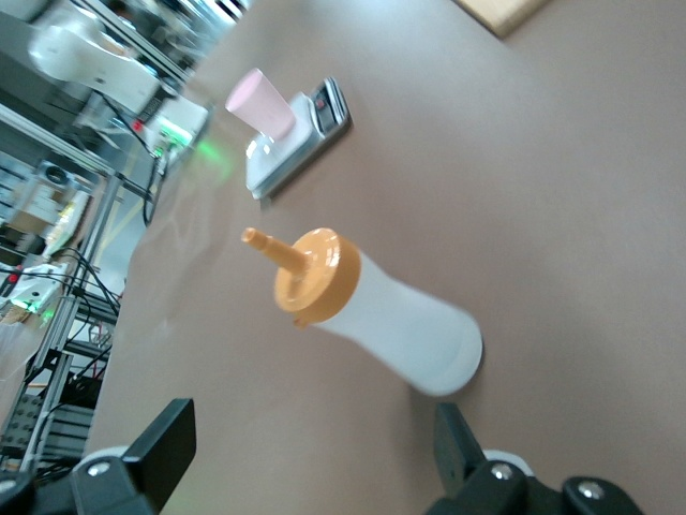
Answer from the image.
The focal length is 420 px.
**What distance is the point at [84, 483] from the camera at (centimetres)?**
The camera is 10.0 cm from the point at [84, 483].

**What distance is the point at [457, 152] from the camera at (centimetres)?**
The camera is 42.8 cm from the point at [457, 152].

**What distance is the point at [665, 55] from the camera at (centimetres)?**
The camera is 32.1 cm from the point at [665, 55].

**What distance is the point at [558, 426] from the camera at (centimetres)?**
The camera is 25.5 cm from the point at [558, 426].

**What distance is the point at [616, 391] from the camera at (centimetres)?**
The camera is 24.3 cm from the point at [616, 391].

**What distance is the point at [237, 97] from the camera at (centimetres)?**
The camera is 63.2 cm from the point at [237, 97].

